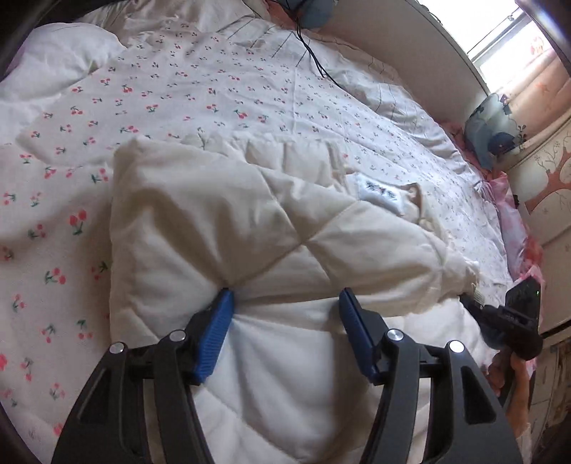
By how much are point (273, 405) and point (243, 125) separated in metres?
0.262

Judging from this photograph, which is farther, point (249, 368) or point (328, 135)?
point (328, 135)

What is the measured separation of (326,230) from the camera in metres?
0.118

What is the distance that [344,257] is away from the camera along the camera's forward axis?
11.7 centimetres

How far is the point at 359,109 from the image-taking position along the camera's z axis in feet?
1.372

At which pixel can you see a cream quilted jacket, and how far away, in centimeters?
[271, 221], 11.1 centimeters

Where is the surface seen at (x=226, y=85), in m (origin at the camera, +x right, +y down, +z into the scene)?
(-0.088, -0.222, 0.253)

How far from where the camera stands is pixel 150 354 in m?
0.060

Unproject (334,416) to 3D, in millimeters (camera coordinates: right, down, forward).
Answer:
(24, 89, 80)

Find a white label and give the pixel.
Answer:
(380, 193)

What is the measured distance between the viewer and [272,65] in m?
0.337

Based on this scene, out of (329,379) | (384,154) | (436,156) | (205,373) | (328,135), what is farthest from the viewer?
(436,156)

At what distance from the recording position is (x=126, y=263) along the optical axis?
0.084 meters

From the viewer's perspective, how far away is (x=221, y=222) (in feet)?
0.340

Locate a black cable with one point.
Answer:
(314, 54)

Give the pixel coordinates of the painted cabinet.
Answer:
(546, 186)

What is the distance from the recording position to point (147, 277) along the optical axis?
8.4 cm

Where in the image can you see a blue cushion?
(493, 132)

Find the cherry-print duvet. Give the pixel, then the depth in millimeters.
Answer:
(178, 89), 209 millimeters

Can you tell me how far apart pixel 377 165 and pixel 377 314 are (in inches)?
12.04

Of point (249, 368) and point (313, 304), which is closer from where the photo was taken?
point (249, 368)

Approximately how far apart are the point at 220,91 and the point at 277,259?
262 mm

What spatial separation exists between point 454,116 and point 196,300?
1394 millimetres
